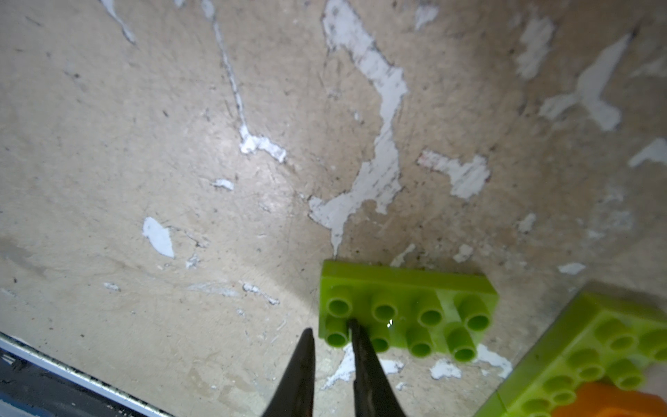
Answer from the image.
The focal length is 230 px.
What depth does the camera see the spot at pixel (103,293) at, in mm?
Roughly 113 mm.

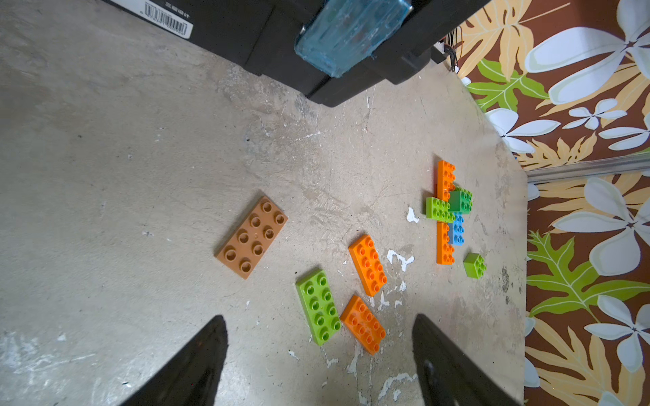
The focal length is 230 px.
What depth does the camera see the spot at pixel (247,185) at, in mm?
Roughly 209 mm.

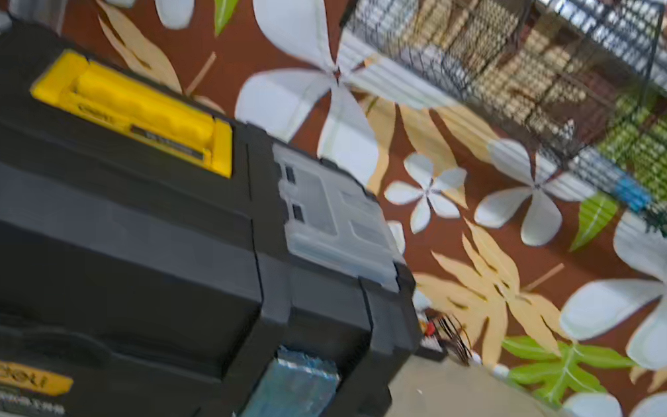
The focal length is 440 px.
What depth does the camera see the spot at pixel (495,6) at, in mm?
Roughly 472 mm.

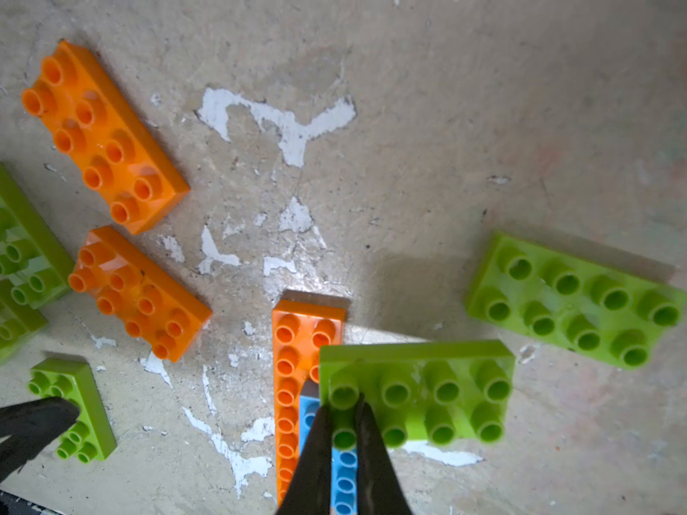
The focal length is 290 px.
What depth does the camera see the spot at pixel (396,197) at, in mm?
Roughly 112 mm.

